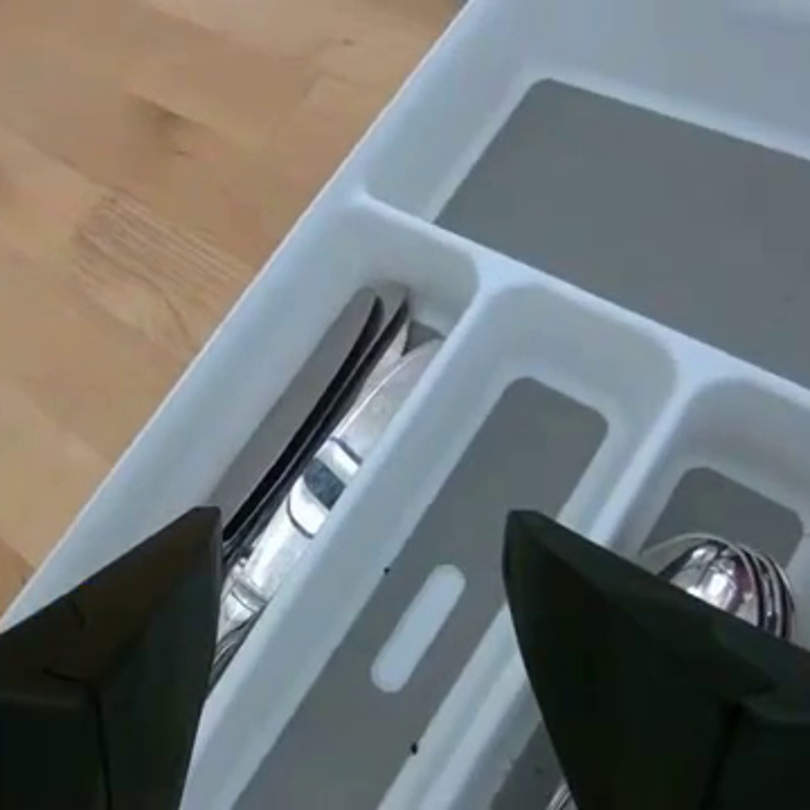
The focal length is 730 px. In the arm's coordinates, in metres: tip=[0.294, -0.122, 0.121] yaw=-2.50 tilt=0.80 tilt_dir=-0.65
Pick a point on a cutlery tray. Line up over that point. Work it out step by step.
Cutlery tray: at (671, 192)
Where the gripper would land: (446, 628)
Gap right in the picture ≈ 0.090 m
Gap up in the picture ≈ 0.147 m
Picture right, in the arm's axes = (cos(yaw), sin(yaw)) = (cos(-2.50), sin(-2.50)) = (-0.801, -0.598)
Picture up, in the arm's axes = (-sin(yaw), cos(yaw)) = (0.598, -0.801)
Move = gap right × picture right + gap up × picture up = 0.090 × (-0.801, -0.598) + 0.147 × (0.598, -0.801) = (0.016, -0.172) m
New position = tip + move = (0.294, -0.122) + (0.016, -0.172) = (0.310, -0.294) m
Length of the move = √(0.016² + (-0.172)²) = 0.173 m
Lined up before moving (within 0.02 m)? 0.173 ≥ 0.02, so no
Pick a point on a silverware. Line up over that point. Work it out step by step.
Silverware: at (716, 570)
Where the gripper would land: (446, 628)
Gap right in the picture ≈ 0.068 m
Gap up in the picture ≈ 0.008 m
Picture right, in the arm's axes = (cos(yaw), sin(yaw)) = (cos(-2.50), sin(-2.50)) = (-0.801, -0.598)
Picture up, in the arm's axes = (-sin(yaw), cos(yaw)) = (0.598, -0.801)
Move = gap right × picture right + gap up × picture up = 0.068 × (-0.801, -0.598) + 0.008 × (0.598, -0.801) = (-0.050, -0.047) m
New position = tip + move = (0.294, -0.122) + (-0.050, -0.047) = (0.244, -0.169) m
Length of the move = √((-0.050)² + (-0.047)²) = 0.069 m
Lined up before moving (within 0.02 m)? 0.069 ≥ 0.02, so no
